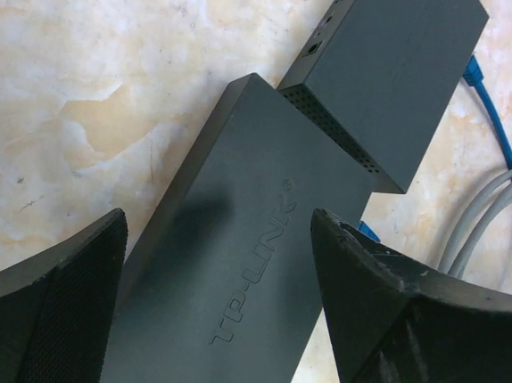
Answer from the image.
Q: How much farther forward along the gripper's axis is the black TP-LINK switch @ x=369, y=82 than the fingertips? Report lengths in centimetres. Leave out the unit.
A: 9.8
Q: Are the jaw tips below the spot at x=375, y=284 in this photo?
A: no
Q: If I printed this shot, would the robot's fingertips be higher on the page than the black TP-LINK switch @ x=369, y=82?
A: no
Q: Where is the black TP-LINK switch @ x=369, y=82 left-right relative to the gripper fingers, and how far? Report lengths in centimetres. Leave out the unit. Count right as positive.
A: 8.5
